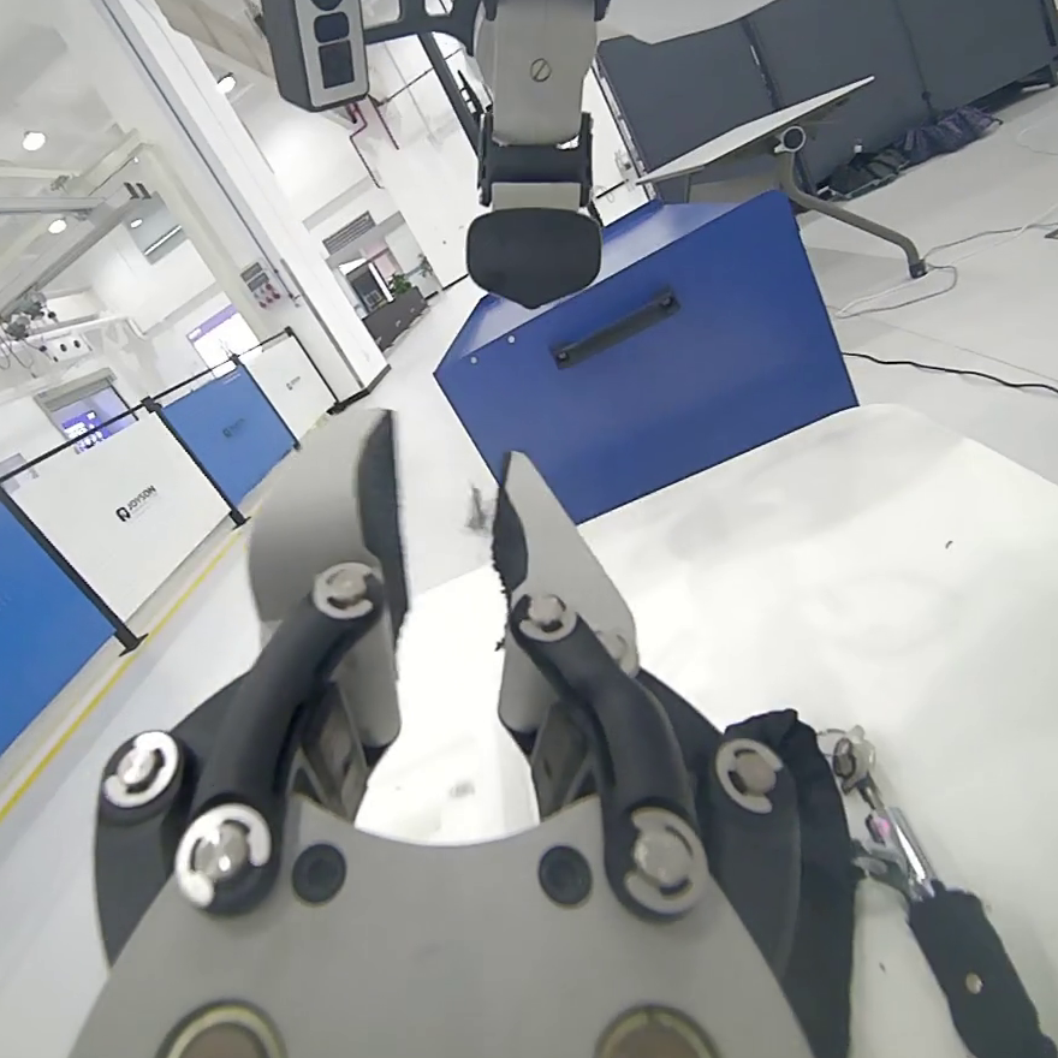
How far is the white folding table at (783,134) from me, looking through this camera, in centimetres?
about 196.7 centimetres
